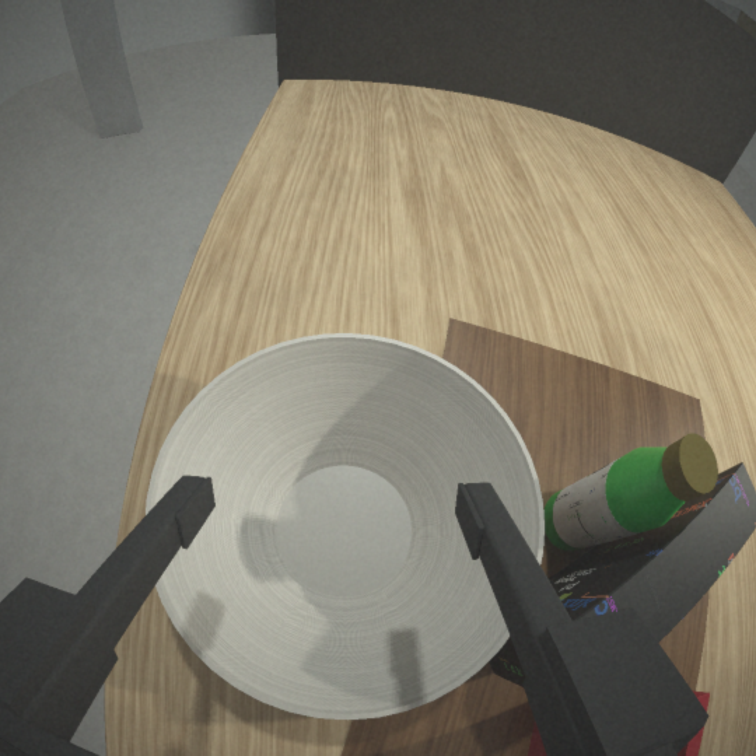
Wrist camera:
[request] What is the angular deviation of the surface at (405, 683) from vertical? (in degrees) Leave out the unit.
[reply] 37
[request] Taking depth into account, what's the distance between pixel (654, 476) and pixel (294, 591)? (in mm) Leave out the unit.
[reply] 203
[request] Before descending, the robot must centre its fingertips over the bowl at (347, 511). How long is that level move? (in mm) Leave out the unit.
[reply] 9
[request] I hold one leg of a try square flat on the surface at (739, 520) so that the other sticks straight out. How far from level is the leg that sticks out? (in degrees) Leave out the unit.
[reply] 90
